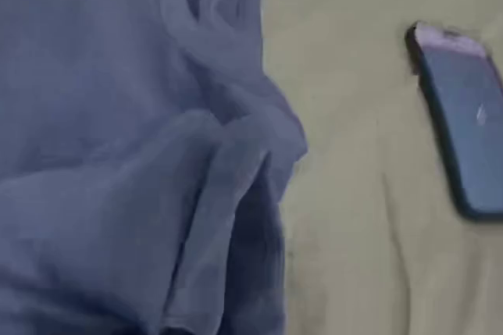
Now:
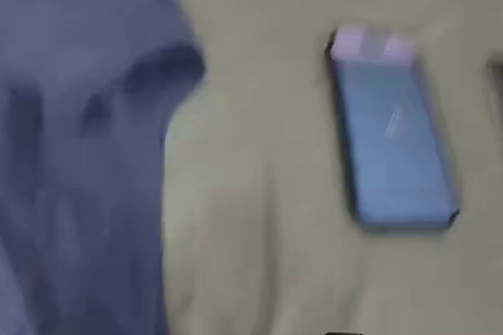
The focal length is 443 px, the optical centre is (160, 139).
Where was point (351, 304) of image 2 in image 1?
[472, 292]
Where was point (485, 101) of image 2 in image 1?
out of view
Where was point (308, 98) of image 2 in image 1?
[403, 86]
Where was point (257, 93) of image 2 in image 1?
[357, 78]
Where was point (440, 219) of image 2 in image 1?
out of view
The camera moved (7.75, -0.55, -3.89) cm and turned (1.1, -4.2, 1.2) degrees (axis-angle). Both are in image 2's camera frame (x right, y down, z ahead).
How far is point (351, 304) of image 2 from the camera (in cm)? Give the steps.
Same point in image 1: (472, 292)
Lens distortion: too large to triangulate
Depth ≈ 21.5 cm
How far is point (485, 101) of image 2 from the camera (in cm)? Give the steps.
Same point in image 1: out of view, so can't triangulate
Depth ≈ 28.5 cm
